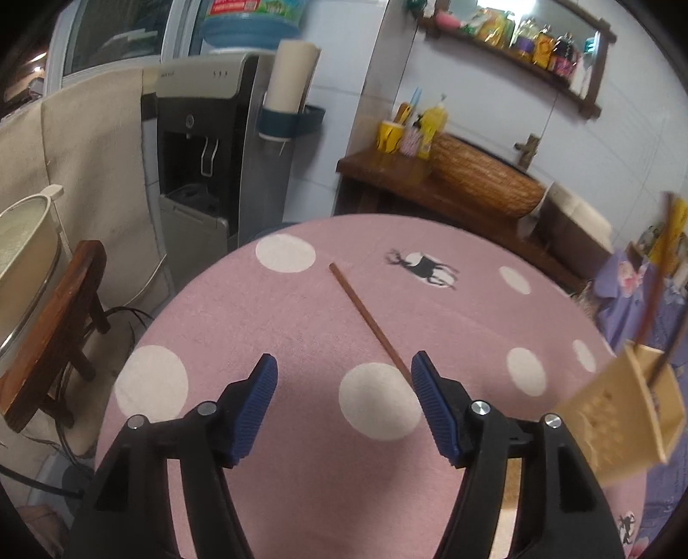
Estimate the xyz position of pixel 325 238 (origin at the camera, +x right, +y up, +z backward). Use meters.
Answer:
(-0.025, 0.066, -0.341)

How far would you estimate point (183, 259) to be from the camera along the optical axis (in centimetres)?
75.1

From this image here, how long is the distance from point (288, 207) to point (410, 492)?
85.9 cm

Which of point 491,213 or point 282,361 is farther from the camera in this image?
point 491,213

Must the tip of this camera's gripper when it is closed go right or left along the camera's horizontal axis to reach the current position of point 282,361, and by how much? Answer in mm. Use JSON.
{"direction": "left", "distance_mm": 50}

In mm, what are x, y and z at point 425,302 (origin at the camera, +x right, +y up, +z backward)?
(93, -16, -296)

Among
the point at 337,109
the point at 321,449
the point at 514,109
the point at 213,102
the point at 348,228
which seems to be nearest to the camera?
the point at 321,449

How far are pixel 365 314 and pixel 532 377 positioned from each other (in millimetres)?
221

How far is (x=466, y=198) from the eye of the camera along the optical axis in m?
0.633

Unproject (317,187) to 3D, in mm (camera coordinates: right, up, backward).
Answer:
(-83, 312, -770)

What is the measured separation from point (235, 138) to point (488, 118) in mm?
888

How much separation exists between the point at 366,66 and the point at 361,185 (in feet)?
1.154

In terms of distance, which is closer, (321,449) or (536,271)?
(321,449)

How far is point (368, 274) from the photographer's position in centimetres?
30.8

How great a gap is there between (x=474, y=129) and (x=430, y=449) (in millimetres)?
1054

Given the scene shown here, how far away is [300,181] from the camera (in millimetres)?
777

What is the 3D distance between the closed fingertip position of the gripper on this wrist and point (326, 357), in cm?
9.1

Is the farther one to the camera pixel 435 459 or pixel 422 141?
pixel 422 141

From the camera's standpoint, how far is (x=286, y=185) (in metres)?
0.792

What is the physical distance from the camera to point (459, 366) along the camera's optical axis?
0.238 metres

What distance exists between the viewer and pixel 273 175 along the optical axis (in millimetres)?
685

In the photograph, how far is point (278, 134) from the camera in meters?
0.484

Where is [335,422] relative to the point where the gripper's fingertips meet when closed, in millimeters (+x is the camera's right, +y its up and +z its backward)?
(-6, -64, -47)

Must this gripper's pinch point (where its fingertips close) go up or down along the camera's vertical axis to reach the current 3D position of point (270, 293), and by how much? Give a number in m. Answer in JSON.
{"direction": "up", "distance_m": 0.030}

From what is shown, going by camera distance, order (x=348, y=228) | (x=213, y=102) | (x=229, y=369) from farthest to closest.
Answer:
(x=213, y=102), (x=348, y=228), (x=229, y=369)

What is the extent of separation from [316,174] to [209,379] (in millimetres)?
704

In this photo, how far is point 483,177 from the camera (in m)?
0.548
